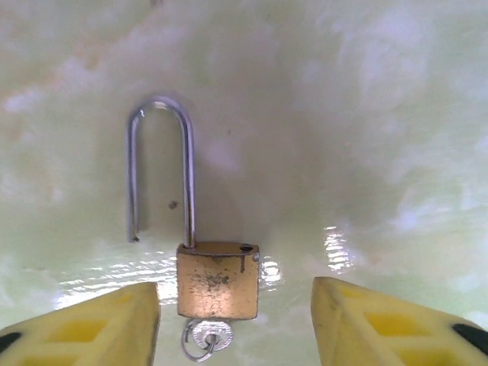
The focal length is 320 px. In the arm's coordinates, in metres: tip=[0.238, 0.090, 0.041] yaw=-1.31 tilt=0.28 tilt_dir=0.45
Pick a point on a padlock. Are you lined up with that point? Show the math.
Padlock: pixel (217, 280)
Spot straight below the gripper: (238, 265)
Error right in the image ≈ -0.007 m
Error up in the image ≈ -0.005 m
Image right, in the arm's axes = (cos(yaw), sin(yaw)) = (cos(-1.31), sin(-1.31)) = (0.258, -0.966)
Image up, in the arm's axes = (-sin(yaw), cos(yaw)) = (0.966, 0.258)
Move = error right × image right + error up × image up = -0.007 × (0.258, -0.966) + (-0.005) × (0.966, 0.258) = (-0.007, 0.005) m
New position = tip + move = (0.238, 0.090) + (-0.007, 0.005) = (0.231, 0.095) m
Length of the move = √((-0.007)² + 0.005²) = 0.009 m
Lined up (within 0.02 m)? 0.009 < 0.02, so yes
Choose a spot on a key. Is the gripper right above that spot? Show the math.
Key: pixel (213, 332)
Spot straight below the gripper: (238, 265)
Error right in the image ≈ -0.011 m
Error up in the image ≈ -0.032 m
Image right, in the arm's axes = (cos(yaw), sin(yaw)) = (cos(-1.31), sin(-1.31)) = (0.258, -0.966)
Image up, in the arm's axes = (-sin(yaw), cos(yaw)) = (0.966, 0.258)
Move = error right × image right + error up × image up = -0.011 × (0.258, -0.966) + (-0.032) × (0.966, 0.258) = (-0.034, 0.002) m
New position = tip + move = (0.238, 0.090) + (-0.034, 0.002) = (0.204, 0.092) m
Length of the move = √((-0.034)² + 0.002²) = 0.034 m
Lined up (within 0.02 m)? 0.034 ≥ 0.02, so no
